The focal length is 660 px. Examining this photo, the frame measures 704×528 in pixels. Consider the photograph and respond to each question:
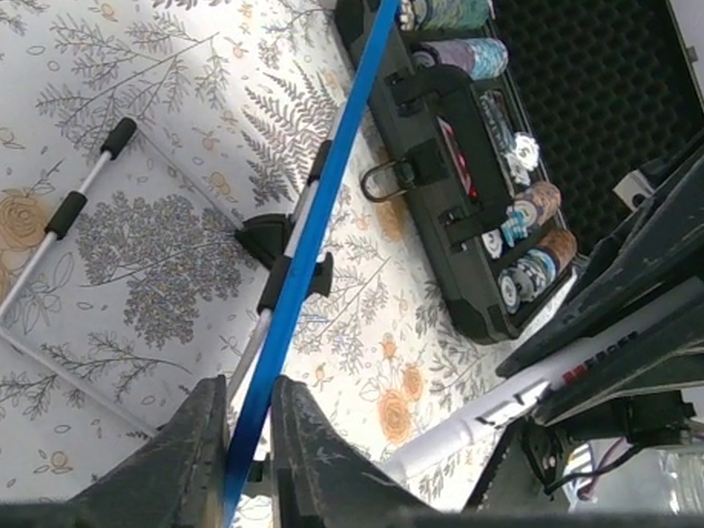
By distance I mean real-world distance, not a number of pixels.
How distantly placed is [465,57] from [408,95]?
0.09 metres

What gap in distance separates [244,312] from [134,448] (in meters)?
0.12

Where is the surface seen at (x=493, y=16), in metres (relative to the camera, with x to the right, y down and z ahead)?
(0.144, -0.258, 0.734)

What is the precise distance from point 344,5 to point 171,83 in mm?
224

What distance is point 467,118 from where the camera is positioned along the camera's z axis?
21.31 inches

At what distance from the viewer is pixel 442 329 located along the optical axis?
23.52 inches

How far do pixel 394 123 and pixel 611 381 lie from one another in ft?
1.39

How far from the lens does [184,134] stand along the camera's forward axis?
0.41 metres

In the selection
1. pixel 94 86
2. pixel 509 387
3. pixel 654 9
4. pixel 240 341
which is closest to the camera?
pixel 509 387

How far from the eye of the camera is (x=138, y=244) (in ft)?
1.16

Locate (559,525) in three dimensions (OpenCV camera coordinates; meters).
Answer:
(0.011, 0.014, 0.035)

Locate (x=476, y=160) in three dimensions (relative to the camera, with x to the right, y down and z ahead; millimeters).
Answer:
(96, -81, 548)

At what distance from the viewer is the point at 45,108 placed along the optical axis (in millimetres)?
330

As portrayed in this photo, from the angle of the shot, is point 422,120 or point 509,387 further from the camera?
point 422,120

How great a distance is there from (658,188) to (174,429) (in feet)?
0.60

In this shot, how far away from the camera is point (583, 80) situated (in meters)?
0.78

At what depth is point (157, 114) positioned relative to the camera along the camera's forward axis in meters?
0.39

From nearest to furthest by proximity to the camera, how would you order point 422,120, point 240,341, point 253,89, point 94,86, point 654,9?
1. point 94,86
2. point 240,341
3. point 253,89
4. point 422,120
5. point 654,9

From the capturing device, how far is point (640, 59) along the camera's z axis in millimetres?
788

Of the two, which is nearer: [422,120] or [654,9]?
[422,120]

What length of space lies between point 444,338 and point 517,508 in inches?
6.97

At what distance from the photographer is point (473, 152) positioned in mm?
547

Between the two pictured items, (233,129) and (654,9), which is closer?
(233,129)
